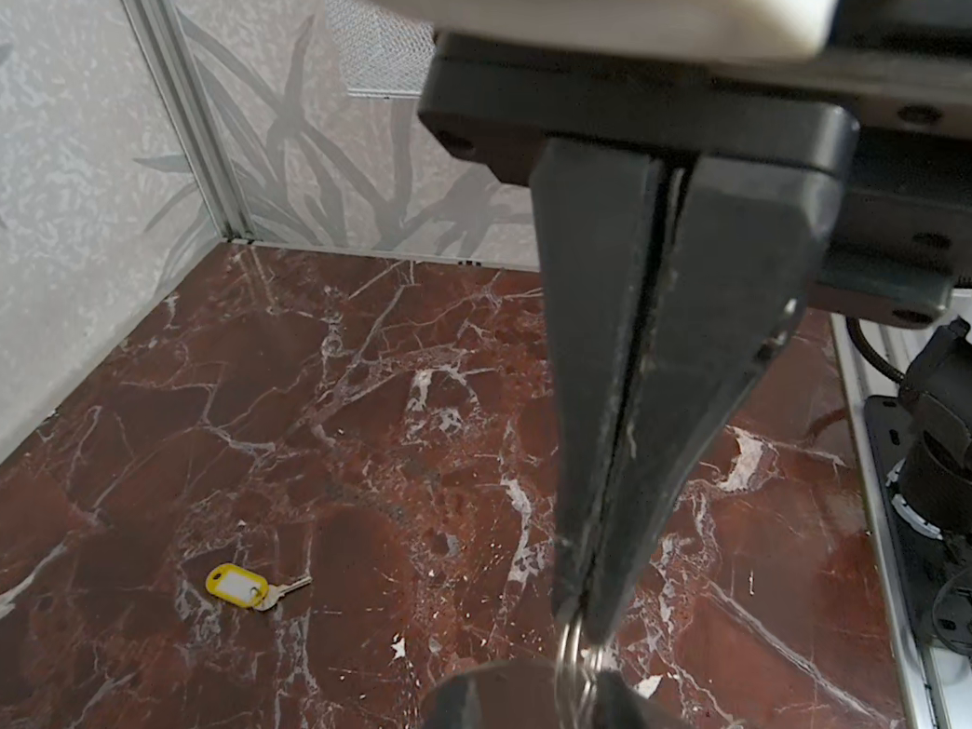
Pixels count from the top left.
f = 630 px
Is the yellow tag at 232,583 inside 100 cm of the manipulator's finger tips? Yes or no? Yes
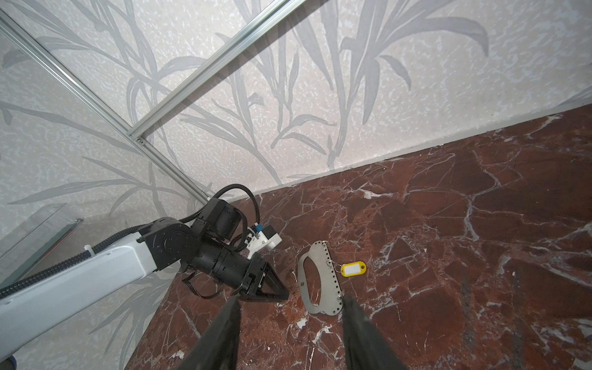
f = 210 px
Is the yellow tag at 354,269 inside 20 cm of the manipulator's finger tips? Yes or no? No
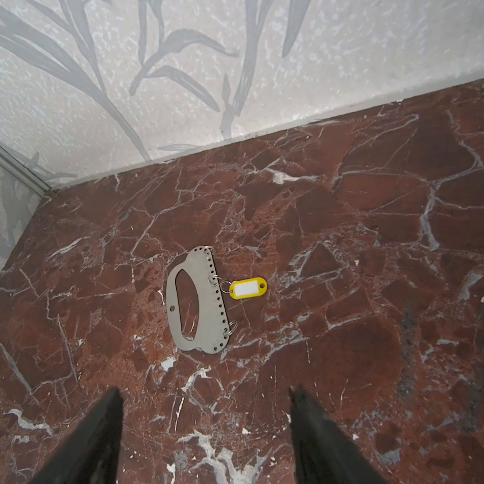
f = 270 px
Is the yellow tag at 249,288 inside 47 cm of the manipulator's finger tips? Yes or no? Yes
